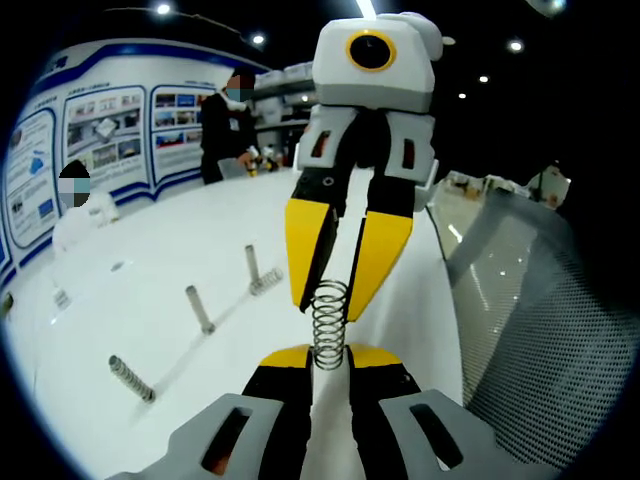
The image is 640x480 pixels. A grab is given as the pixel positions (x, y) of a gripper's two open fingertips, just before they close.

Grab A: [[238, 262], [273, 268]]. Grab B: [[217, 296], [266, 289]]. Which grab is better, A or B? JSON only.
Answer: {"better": "A", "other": "misses"}

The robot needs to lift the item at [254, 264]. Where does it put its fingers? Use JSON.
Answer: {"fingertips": [[232, 269], [274, 264]]}

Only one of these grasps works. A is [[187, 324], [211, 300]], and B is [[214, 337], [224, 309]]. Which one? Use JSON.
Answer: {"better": "A", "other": "misses"}

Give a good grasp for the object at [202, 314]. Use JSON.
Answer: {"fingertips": [[186, 317], [213, 305]]}

